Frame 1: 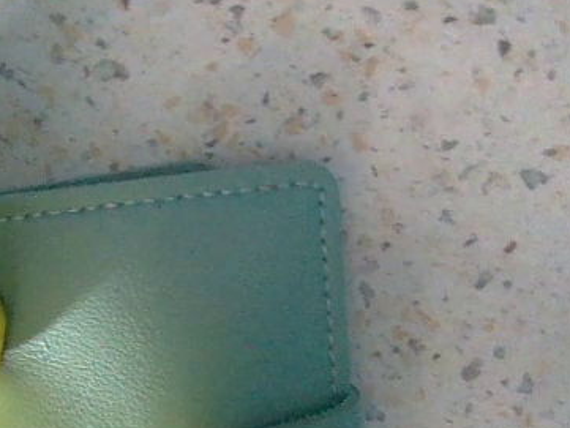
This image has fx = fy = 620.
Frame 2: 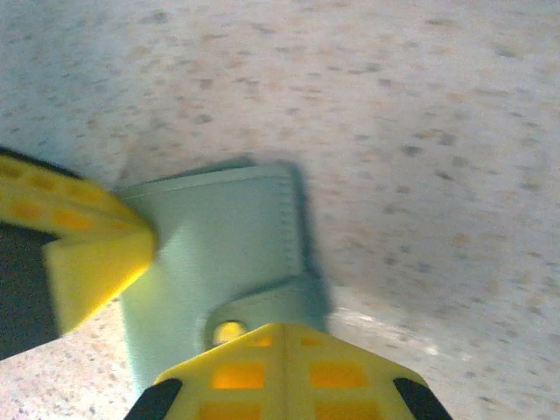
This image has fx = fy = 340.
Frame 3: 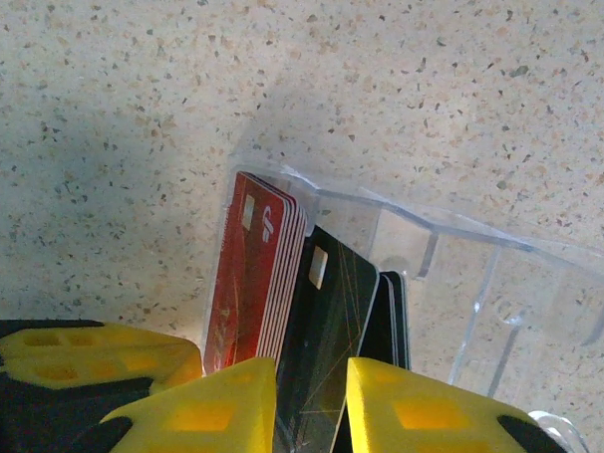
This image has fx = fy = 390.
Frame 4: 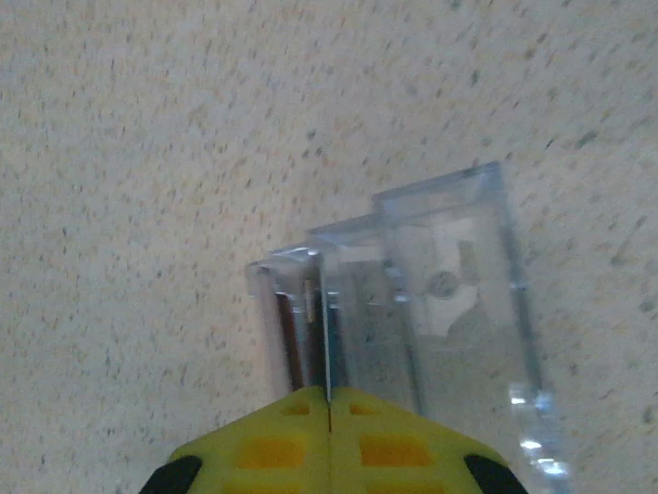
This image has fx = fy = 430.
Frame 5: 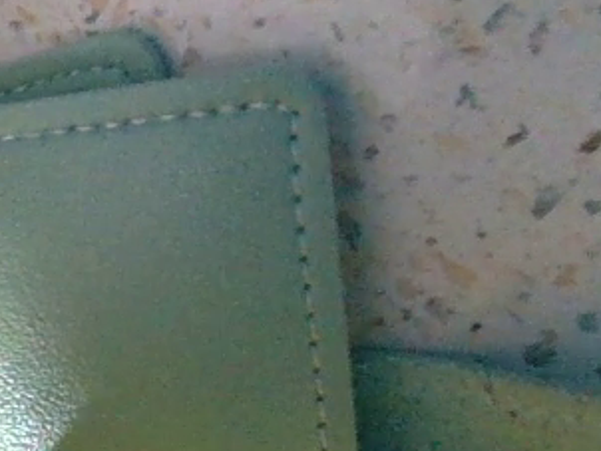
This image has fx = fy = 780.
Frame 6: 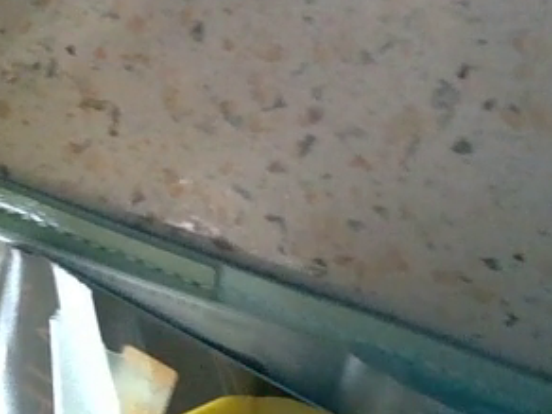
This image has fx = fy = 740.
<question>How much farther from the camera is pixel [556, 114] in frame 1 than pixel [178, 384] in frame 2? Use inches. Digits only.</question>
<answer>1.6</answer>
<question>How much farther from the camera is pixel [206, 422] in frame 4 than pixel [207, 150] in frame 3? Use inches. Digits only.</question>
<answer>2.3</answer>
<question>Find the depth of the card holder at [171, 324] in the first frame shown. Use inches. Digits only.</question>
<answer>3.8</answer>
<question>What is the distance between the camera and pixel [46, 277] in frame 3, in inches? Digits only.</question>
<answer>6.3</answer>
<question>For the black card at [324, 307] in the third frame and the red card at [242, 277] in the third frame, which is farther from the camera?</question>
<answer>red card</answer>
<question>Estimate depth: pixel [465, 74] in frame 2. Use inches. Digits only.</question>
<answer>3.6</answer>
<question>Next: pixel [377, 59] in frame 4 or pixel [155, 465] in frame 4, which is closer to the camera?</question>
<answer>pixel [377, 59] in frame 4</answer>
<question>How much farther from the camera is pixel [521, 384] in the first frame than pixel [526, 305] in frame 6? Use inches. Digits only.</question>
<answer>0.8</answer>
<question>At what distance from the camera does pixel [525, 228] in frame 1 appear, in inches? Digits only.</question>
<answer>4.2</answer>
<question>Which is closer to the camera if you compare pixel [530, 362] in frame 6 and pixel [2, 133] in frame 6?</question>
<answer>pixel [530, 362] in frame 6</answer>
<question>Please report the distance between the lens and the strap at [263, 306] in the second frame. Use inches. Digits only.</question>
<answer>4.4</answer>
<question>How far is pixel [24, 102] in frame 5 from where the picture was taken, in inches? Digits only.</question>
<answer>3.1</answer>
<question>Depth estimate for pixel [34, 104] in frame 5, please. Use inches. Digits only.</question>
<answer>3.1</answer>
